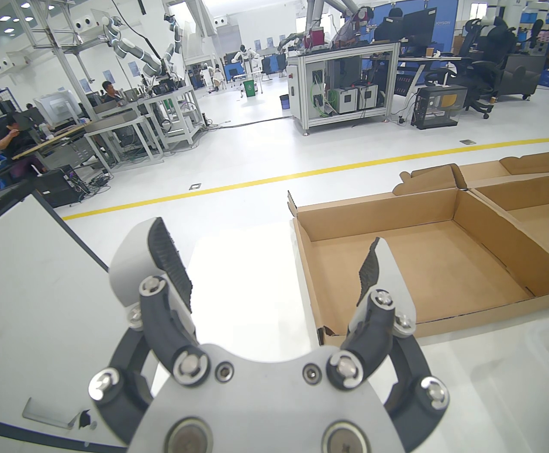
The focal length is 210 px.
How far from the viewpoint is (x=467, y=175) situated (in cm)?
57.5

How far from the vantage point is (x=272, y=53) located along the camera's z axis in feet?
18.749

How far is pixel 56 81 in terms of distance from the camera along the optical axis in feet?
10.924

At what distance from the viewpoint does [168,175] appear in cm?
274.2

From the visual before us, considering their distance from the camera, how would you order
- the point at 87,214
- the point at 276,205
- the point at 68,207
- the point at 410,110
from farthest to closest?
1. the point at 410,110
2. the point at 68,207
3. the point at 87,214
4. the point at 276,205

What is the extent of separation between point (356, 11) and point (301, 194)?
259.4cm

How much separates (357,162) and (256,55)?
5819 mm

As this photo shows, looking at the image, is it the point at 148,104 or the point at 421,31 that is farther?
the point at 148,104

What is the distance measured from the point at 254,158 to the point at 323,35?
179.7cm

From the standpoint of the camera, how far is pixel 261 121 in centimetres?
390.4

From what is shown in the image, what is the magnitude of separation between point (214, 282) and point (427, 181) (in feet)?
1.694

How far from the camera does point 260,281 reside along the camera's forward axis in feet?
1.191

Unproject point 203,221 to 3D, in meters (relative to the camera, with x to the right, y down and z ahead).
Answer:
(-0.629, -0.045, 1.799)

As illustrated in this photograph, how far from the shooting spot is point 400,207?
1.295ft

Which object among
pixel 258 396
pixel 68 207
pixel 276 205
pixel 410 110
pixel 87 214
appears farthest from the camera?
pixel 410 110

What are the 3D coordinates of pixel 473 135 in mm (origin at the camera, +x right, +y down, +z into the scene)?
(2290, -1042, 2279)

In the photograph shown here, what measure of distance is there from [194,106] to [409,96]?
372.9 centimetres

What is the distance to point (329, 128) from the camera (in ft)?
10.086

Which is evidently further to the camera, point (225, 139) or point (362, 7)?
point (225, 139)

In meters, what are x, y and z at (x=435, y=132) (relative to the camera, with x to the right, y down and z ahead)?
(1.958, -1.148, 2.467)

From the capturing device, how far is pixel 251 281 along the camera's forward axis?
36.5cm

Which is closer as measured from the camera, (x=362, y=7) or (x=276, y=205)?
(x=276, y=205)

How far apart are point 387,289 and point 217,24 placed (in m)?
8.012
